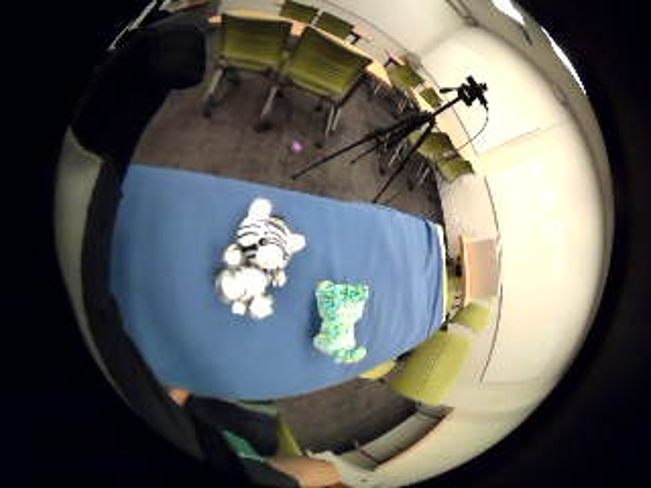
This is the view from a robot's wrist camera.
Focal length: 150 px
Prompt: If I'm looking through this camera, how far away is point (306, 287) (m)? Leave out the unit.
Response: 0.286

Prompt: If I'm looking through this camera, how far away is point (338, 285) (m)? Leave out the unit.
Response: 0.276

Prompt: If I'm looking through this camera, how far away is point (237, 149) (m)? Leave out the unit.
Response: 0.941

Prompt: If I'm looking through this camera, how far away is point (314, 208) (m)? Leave out the unit.
Response: 0.323

Prompt: If I'm looking through this camera, how far away is point (298, 271) (m)? Leave out the unit.
Response: 0.284

Prompt: If I'm looking through this camera, how far away is point (391, 259) (m)? Leave out the unit.
Response: 0.414

Prompt: Estimate depth: point (200, 186). Use m. Leave out the unit.
Response: 0.214

